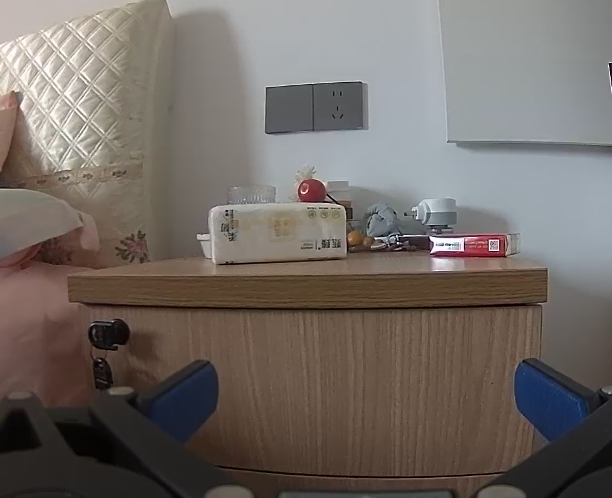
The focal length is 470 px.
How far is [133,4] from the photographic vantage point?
0.763 metres

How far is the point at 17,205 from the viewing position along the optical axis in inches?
20.89

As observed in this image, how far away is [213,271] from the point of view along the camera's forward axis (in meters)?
0.389

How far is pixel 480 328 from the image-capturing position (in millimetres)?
326

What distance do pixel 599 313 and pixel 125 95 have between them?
36.69 inches

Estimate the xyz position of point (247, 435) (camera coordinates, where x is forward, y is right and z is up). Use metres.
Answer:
(0.370, -0.052, -0.156)

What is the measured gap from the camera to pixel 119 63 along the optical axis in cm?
73.7

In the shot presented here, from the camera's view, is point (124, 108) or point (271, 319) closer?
point (271, 319)

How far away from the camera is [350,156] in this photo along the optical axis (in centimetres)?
79.5

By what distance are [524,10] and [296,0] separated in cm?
42.4

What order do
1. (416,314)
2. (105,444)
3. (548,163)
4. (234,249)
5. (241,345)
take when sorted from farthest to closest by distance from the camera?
(548,163) → (234,249) → (241,345) → (416,314) → (105,444)

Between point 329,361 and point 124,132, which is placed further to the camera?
point 124,132

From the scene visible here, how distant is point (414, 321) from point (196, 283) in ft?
0.558

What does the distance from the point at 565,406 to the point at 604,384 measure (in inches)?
32.92

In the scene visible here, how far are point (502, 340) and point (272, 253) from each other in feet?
0.773

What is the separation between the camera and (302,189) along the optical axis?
1.738ft

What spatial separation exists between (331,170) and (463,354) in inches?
20.63

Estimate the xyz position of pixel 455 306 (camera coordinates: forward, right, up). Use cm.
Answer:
(32.8, 10.9, -4.2)

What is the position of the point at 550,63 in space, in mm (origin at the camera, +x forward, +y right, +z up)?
(692, 420, 331)

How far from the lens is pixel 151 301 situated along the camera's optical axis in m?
0.370

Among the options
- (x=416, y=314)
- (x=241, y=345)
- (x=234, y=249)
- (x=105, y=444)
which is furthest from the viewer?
(x=234, y=249)

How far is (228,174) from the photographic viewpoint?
83.3cm

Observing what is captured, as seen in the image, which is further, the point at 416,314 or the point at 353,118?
the point at 353,118
